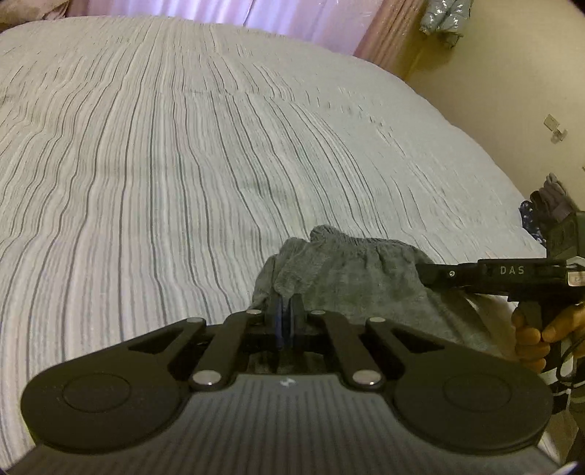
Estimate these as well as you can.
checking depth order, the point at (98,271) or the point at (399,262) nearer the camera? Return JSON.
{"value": "point at (98,271)"}
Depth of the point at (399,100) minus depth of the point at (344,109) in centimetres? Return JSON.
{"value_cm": 29.3}
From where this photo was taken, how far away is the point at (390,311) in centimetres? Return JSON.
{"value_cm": 17.3}
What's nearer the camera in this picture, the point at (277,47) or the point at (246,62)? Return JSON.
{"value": "point at (246,62)"}
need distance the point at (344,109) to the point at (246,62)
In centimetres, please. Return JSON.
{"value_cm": 23.0}
